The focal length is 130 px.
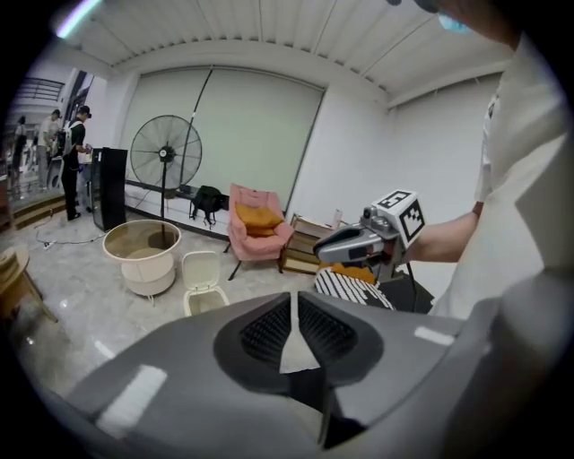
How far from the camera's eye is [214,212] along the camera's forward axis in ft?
5.86

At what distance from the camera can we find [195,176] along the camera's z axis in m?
1.72

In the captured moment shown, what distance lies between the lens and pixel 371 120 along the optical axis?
1.49 metres

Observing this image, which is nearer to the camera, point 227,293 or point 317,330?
point 317,330

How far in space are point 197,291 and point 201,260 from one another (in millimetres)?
184

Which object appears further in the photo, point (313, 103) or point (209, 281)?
point (313, 103)

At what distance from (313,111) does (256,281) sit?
2.36 metres

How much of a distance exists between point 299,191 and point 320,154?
22.51 inches

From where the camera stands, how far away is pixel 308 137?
1.71 metres

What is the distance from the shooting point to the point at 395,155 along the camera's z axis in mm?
1428

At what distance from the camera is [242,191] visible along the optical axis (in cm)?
156.2

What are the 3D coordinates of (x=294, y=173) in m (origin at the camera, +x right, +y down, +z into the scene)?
(0.079, -0.789, 1.861)

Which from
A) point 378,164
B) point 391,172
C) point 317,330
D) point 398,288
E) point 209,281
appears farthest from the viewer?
point 378,164

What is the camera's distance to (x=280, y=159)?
1778mm

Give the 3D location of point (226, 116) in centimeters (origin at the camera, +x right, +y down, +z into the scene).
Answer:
(-88.3, -157.5, 149.0)

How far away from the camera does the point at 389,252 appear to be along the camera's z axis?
19.1 cm

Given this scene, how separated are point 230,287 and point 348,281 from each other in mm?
1103

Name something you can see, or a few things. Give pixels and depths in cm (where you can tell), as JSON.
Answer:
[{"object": "pink armchair", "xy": [258, 246], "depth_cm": 125.2}, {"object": "round tub", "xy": [144, 255]}, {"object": "standing fan", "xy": [165, 158]}]
